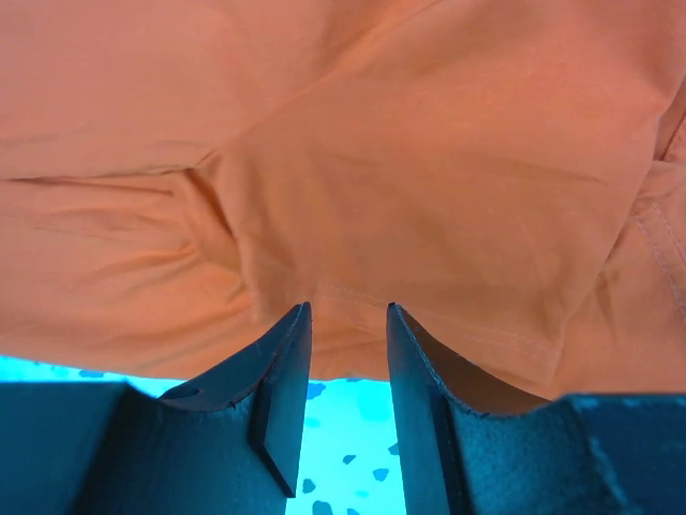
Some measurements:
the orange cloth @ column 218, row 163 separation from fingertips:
9.7 centimeters
